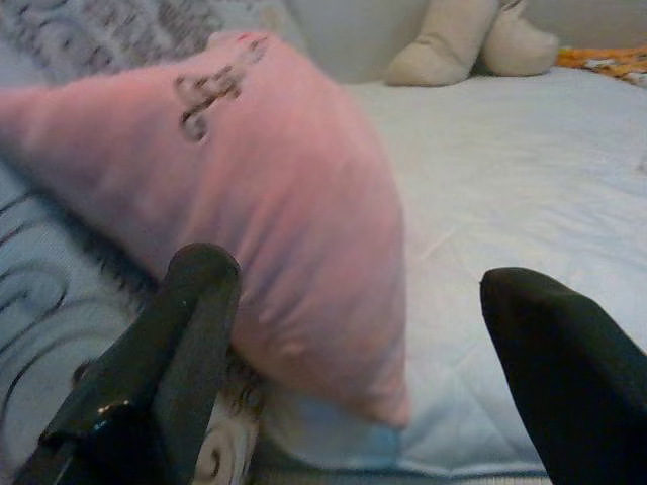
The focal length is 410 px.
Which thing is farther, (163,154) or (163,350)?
(163,154)

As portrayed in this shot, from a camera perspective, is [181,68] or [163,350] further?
[181,68]

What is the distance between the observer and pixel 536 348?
0.259 feet

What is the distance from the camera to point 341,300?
0.727ft

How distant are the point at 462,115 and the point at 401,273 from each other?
0.696m

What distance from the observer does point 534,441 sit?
82mm

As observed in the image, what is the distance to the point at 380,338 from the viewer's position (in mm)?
245

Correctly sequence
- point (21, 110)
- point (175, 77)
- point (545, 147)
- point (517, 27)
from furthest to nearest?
point (517, 27) > point (545, 147) > point (175, 77) > point (21, 110)

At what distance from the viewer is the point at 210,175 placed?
0.186 metres

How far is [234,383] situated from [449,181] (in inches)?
16.94

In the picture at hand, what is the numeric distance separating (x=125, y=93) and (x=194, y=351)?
0.148 m

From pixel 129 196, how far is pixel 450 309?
0.271 meters

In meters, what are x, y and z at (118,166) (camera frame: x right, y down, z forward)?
(-0.086, -0.032, 0.170)

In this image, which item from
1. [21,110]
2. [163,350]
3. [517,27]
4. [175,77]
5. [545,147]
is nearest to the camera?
[163,350]

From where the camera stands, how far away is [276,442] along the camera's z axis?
11.15 inches

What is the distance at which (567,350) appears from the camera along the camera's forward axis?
7.0 centimetres

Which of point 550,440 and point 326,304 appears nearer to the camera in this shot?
point 550,440

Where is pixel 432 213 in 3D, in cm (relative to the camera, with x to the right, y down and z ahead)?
(12.6, -3.6, 49.8)

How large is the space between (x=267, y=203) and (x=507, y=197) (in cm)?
41.7

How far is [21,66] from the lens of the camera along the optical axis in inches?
7.86

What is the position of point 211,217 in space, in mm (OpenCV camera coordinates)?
(-53, -12, 188)

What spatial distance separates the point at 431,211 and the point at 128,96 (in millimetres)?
388

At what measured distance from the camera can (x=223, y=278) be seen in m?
0.088
